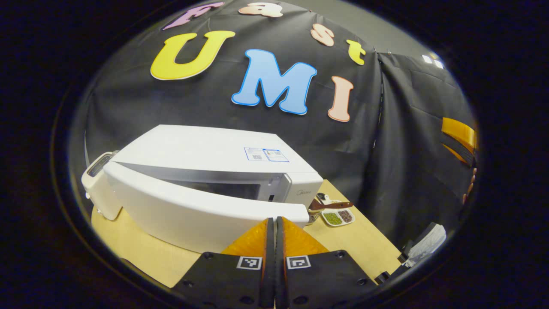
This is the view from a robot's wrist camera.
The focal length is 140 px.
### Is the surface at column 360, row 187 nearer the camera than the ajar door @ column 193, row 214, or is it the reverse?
ajar door @ column 193, row 214

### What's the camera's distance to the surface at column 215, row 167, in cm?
21.1

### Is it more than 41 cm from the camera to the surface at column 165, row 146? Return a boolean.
False

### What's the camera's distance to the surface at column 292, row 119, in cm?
62.9

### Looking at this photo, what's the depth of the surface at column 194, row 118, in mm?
462

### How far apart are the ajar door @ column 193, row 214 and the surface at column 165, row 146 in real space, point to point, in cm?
20.4

